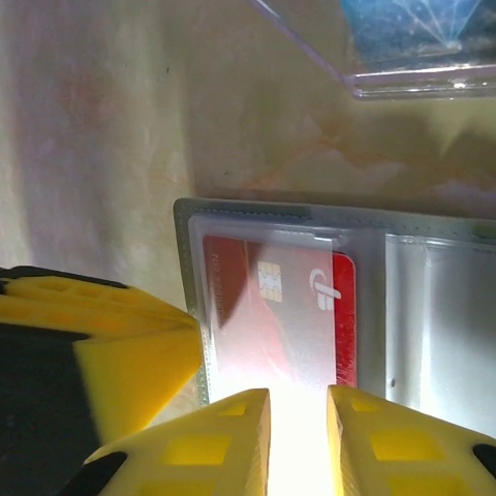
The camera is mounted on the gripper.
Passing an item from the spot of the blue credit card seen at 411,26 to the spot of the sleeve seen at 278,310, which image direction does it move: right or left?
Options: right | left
left
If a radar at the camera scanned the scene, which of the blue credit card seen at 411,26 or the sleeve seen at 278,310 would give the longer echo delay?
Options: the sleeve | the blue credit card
the sleeve
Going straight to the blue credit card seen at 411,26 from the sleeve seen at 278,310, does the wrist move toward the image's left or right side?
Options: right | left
right
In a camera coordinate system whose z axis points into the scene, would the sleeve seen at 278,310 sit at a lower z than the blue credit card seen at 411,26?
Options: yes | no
no
